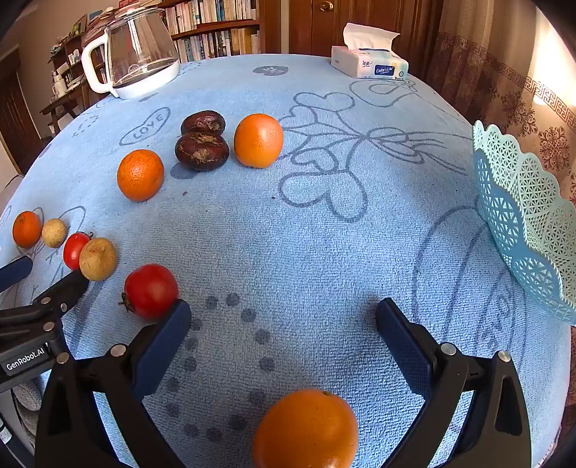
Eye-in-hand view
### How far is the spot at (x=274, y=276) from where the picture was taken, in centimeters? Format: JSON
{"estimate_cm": 12.0}

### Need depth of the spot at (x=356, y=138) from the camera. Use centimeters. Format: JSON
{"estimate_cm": 19.6}

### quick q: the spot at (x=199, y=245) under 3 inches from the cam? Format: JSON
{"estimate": false}

